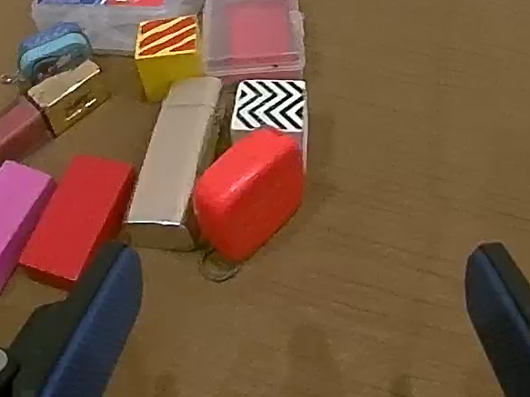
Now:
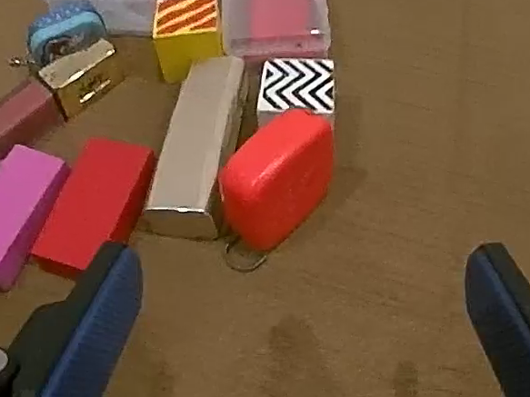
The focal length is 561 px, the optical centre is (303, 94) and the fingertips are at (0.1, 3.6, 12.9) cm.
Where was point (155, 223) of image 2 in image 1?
[136, 235]
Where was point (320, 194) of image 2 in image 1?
[291, 208]
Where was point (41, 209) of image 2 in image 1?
[29, 221]
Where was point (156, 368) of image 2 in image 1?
[146, 376]
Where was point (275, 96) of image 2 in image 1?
[248, 116]
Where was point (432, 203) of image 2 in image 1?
[408, 212]
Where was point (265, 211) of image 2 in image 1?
[236, 224]
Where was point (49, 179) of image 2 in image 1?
[37, 193]
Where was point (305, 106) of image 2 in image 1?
[276, 125]
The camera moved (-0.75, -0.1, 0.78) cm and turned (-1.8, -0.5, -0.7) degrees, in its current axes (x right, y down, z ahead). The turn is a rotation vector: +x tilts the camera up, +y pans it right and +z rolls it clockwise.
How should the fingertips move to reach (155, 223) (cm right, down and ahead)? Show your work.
Same point in image 1: (136, 235)
Lens distortion: too large to triangulate
Estimated depth ≈ 20.9 cm
Right of the camera ≈ -5.7 cm
Down from the camera ≈ 5.0 cm
Offset = (right, down, depth) − fingertips = (-5.7, 5.0, 20.9) − (0.1, 3.6, 12.9) = (-5.8, 1.4, 8.0) cm
Between the fingers? no
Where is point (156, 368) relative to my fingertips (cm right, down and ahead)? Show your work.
Same point in image 1: (146, 376)
Lens distortion: too large to triangulate
Estimated depth ≈ 17.6 cm
Right of the camera ≈ -5.2 cm
Down from the camera ≈ 9.7 cm
Offset = (right, down, depth) − fingertips = (-5.2, 9.7, 17.6) − (0.1, 3.6, 12.9) = (-5.3, 6.1, 4.7) cm
Between the fingers? no
